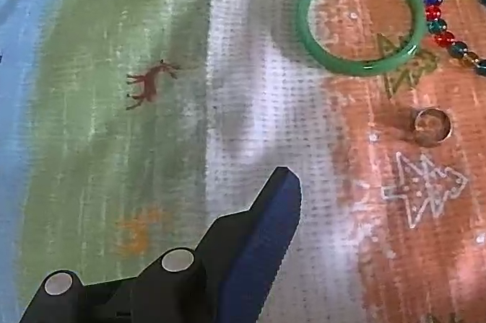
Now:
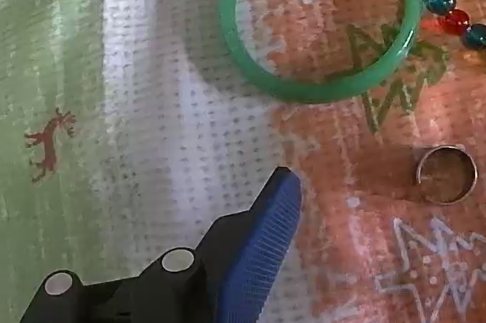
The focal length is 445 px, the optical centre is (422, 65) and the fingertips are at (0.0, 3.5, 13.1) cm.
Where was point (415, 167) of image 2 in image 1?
[413, 121]
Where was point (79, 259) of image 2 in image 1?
[161, 162]
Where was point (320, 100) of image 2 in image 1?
[357, 75]
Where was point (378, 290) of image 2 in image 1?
[382, 196]
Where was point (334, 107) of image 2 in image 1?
[366, 80]
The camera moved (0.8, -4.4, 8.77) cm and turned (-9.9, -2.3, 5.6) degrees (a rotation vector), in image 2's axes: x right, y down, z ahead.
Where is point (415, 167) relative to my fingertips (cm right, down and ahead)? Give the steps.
Match in image 1: (413, 121)
Lens distortion: small
Without the rotation = (413, 121) rotated by (9.9, 2.3, -5.6) degrees = (433, 44)
Shift in y = 44 - 167 = -123 px
Pixels from centre = 44 - 65 = -21 px
Depth = (focal length · move down - pixels from centre · move ahead) / shift = (445 · (-4.4) - (-21) · 8.77) / (-123) = (-1958 - (-184.17)) / (-123) = -1773.83 / (-123) = 14.4 cm
Right of the camera = (x - centre x) · depth / focal length = (415 - 422) · 14.4 / 445 = -0.2 cm
Down from the camera = (y - centre y) · depth / focal length = (167 - 65) · 14.4 / 445 = 3.3 cm
Offset = (right, down, depth) - fingertips = (-0.2, 3.3, 14.4) - (0.0, 3.5, 13.1) = (-0.2, -0.2, 1.3) cm
If I closed now, would that point be between the fingertips? maybe
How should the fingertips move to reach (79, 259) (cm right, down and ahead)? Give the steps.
Match in image 1: (161, 162)
Lens distortion: too large to triangulate
Estimated depth ≈ 11.5 cm
Right of the camera ≈ -12.6 cm
Down from the camera ≈ 7.1 cm
Offset = (right, down, depth) - fingertips = (-12.6, 7.1, 11.5) - (0.0, 3.5, 13.1) = (-12.6, 3.6, -1.6) cm
If I closed now, would that point be between the fingertips? no
